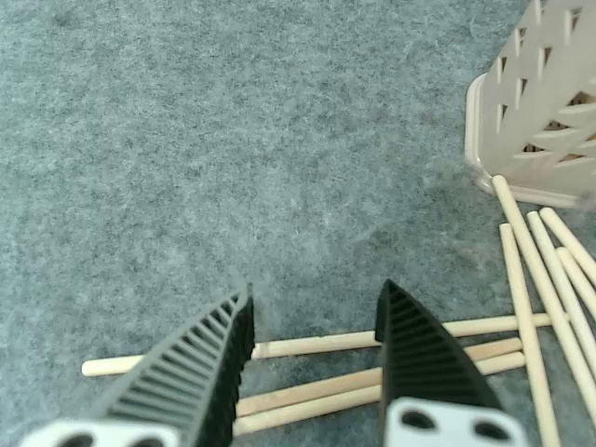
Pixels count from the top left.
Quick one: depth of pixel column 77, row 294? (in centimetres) ~16.8 cm
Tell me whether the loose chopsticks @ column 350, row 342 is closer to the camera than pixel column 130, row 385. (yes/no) no
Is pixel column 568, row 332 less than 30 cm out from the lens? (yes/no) yes
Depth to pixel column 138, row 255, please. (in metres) ~0.174 m
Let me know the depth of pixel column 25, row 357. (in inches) ~6.4 in
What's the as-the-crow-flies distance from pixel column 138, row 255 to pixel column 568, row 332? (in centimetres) ~17.2 cm
